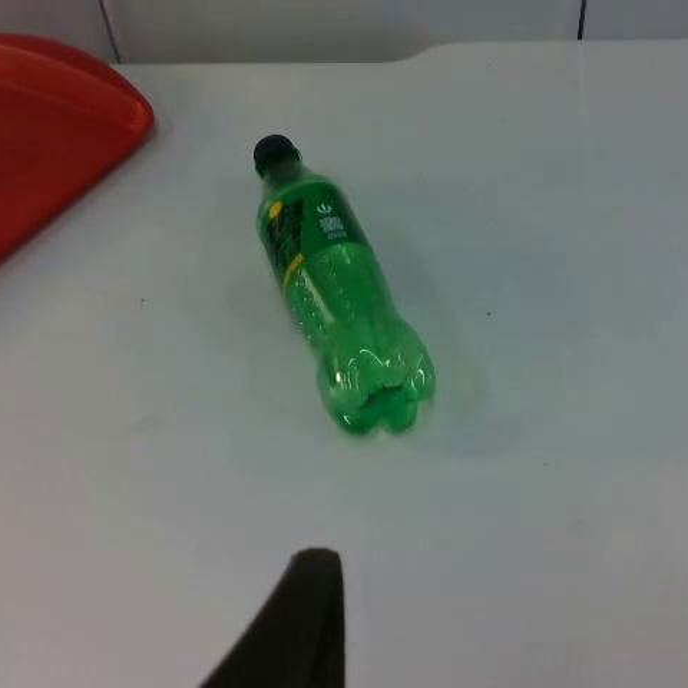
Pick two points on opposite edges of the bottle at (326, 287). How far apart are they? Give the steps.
Physical size ≈ 5.5 cm
Edges: (290, 305), (377, 262)
Apparent size = √((377 - 290)² + (305 - 262)²) = 97 px
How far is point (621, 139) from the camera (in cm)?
62.7
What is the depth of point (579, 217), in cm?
57.6
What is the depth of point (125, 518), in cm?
44.8
